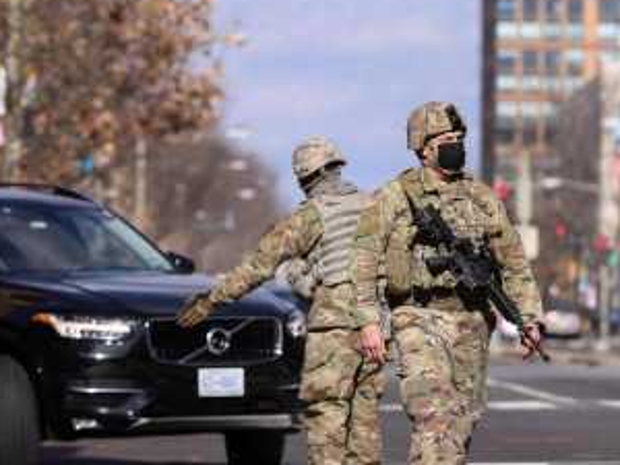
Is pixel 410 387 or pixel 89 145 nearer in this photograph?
pixel 410 387

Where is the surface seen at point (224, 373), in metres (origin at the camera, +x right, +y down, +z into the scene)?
(-0.52, 0.85, 18.40)

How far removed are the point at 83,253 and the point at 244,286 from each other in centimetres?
437

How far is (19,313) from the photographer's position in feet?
60.5

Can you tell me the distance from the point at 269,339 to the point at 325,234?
2.99 meters

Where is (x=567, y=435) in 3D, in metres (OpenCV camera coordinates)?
(2.09, 1.65, 24.78)

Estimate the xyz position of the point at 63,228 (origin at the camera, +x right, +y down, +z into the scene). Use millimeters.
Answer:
(-1613, -27, 19996)

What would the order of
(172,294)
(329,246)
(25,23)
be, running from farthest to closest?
1. (25,23)
2. (172,294)
3. (329,246)

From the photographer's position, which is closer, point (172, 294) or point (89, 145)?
point (172, 294)

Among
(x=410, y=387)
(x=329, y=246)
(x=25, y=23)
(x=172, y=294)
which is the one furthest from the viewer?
(x=25, y=23)

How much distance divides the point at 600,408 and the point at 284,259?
16.1 meters

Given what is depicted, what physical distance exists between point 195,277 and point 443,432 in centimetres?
733

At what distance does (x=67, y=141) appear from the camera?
51490mm

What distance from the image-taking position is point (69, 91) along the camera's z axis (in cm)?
5139

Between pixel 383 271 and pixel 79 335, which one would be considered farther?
pixel 79 335

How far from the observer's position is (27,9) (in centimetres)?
4814

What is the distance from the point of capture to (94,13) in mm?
52867

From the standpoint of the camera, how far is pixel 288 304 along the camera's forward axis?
19.0m

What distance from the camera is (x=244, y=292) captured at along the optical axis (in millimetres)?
15651

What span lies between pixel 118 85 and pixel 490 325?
136ft

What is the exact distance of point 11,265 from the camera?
1934 centimetres

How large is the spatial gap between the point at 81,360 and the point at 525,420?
34.4 feet

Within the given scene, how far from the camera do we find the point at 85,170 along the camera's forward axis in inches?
2160
